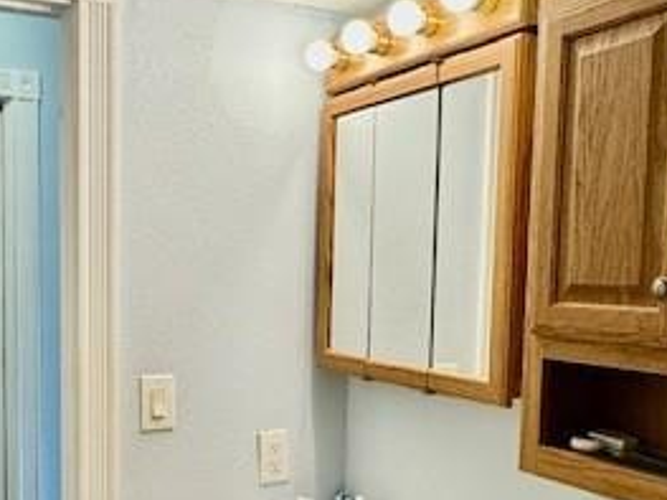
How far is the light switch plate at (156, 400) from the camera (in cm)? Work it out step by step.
Edges: (156, 374), (156, 433)
True span ≈ 13.2 cm
Apparent span = 433 - 374 = 59 px
Focal length ≈ 850 px
Depth = focal length × true span / apparent span = 850 × 13.2 / 59 = 190.2 cm
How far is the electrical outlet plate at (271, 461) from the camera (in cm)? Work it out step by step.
Edges: (272, 428), (273, 486)
True span ≈ 13.9 cm
Apparent span = √((273 - 272)² + (486 - 428)²) = 58 px
Depth = focal length × true span / apparent span = 850 × 13.9 / 58 = 203.7 cm
